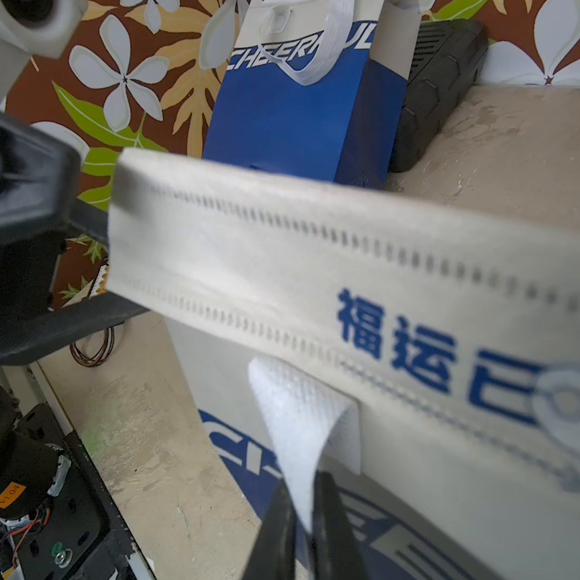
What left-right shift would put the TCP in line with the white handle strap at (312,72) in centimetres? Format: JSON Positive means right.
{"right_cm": 0.7}
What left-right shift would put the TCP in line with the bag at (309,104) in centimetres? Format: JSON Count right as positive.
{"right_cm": 0.4}
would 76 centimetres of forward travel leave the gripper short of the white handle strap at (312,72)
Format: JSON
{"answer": false}
